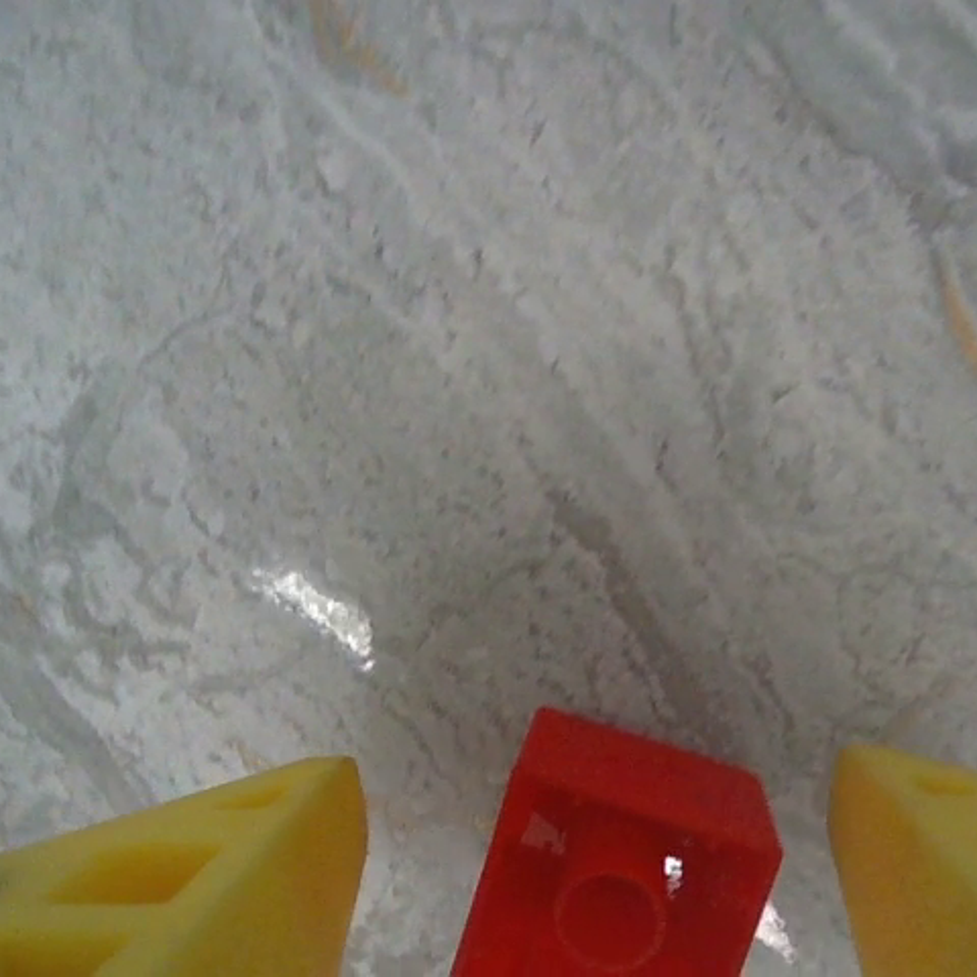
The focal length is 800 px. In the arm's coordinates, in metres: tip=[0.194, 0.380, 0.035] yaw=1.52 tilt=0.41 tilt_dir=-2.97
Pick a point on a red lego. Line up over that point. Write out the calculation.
Red lego: at (617, 866)
Where the gripper would land: (598, 790)
Error right in the picture ≈ 0.002 m
Error up in the picture ≈ -0.008 m
Picture right, in the arm's axes = (cos(yaw), sin(yaw)) = (cos(1.52), sin(1.52)) = (0.051, 0.999)
Picture up, in the arm's axes = (-sin(yaw), cos(yaw)) = (-0.999, 0.051)
Move = error right × picture right + error up × picture up = 0.002 × (0.051, 0.999) + (-0.008) × (-0.999, 0.051) = (0.008, 0.002) m
Goal = tip + move = (0.194, 0.380) + (0.008, 0.002) = (0.202, 0.382) m
Length of the move = √(0.008² + 0.002²) = 0.008 m
Lined up to begin with (within 0.02 m)? 0.008 < 0.02, so yes
